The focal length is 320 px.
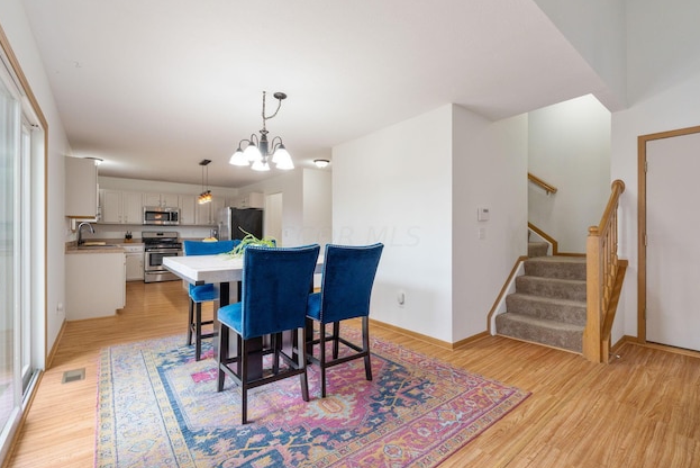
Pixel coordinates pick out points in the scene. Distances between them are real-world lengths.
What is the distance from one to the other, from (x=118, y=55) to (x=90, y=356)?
2.44 m

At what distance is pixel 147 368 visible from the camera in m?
2.54

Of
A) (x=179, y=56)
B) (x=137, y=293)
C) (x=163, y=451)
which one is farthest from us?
(x=137, y=293)

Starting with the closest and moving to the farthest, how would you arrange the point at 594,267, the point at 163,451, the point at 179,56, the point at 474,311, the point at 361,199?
the point at 163,451, the point at 179,56, the point at 594,267, the point at 474,311, the point at 361,199

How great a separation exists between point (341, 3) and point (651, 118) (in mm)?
3195

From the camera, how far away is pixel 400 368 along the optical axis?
260 cm

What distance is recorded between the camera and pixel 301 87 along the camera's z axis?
269cm

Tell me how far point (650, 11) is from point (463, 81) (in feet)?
7.39

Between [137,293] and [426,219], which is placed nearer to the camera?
[426,219]

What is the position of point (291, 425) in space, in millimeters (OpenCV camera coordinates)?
(-329, 1080, 1822)

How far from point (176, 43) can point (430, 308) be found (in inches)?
117

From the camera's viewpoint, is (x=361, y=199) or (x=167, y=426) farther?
(x=361, y=199)

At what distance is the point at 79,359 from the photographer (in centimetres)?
272

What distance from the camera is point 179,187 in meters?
7.76

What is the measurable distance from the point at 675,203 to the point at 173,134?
17.4 feet

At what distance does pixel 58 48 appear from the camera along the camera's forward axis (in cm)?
214

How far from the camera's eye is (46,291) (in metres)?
2.48

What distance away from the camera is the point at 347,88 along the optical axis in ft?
8.92

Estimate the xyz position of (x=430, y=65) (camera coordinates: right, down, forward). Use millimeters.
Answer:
(582, -1208, 2344)

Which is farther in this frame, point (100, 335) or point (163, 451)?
point (100, 335)

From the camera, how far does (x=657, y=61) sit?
3047 mm

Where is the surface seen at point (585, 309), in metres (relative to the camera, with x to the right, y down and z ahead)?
(2.25, 0.72, 3.11)

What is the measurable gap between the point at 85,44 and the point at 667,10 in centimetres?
483
